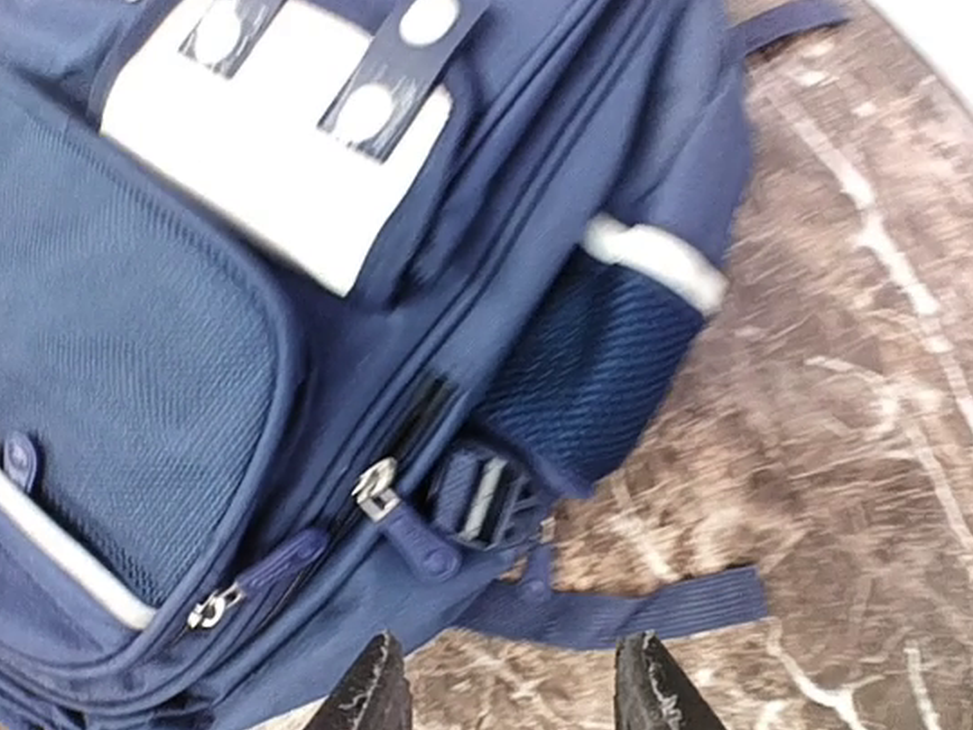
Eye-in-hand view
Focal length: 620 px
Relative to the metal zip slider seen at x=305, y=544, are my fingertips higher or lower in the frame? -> lower
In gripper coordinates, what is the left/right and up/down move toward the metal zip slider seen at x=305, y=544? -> left by 0.058 metres / down by 0.030 metres
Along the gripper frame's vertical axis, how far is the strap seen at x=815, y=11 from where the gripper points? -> up by 0.142 metres
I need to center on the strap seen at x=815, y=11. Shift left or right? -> right
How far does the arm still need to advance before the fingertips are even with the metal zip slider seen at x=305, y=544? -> 0.061 metres
